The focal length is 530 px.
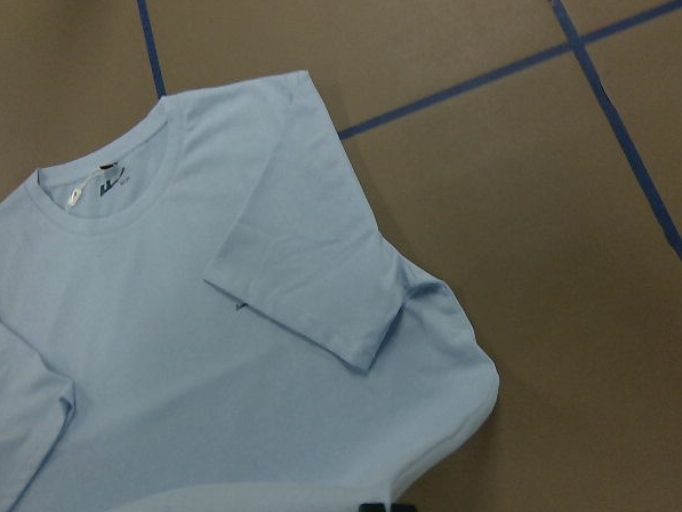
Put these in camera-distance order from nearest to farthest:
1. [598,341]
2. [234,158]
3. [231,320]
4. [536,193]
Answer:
[598,341], [536,193], [231,320], [234,158]

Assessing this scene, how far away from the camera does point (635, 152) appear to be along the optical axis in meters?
0.437

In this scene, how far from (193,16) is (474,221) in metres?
0.385

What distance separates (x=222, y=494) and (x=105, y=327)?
0.355 metres

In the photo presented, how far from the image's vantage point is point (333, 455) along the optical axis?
44.0 centimetres

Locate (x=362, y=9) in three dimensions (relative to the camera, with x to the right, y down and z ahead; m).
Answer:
(0.022, -0.250, 0.533)

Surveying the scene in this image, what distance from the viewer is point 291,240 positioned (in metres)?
0.493

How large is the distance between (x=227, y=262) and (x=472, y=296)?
22.7 cm

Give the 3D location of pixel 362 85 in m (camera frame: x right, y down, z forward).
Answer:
(0.021, -0.167, 0.514)

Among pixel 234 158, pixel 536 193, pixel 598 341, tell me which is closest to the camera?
pixel 598 341

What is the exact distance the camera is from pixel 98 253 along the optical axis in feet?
1.757

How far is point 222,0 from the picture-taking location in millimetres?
578

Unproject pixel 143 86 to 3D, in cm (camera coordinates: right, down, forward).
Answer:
(-21.6, -18.6, 57.6)

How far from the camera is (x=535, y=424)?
16.16 inches

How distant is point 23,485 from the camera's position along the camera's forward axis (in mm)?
497

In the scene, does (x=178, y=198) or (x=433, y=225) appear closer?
(x=433, y=225)

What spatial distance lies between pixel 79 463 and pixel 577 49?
0.589 meters

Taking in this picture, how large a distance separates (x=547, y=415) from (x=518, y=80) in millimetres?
290

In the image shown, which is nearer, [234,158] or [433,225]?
[433,225]

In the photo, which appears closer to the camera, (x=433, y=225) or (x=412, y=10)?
(x=433, y=225)

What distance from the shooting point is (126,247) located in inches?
20.87

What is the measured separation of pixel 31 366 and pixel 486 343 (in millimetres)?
435

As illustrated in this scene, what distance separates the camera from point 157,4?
0.599m
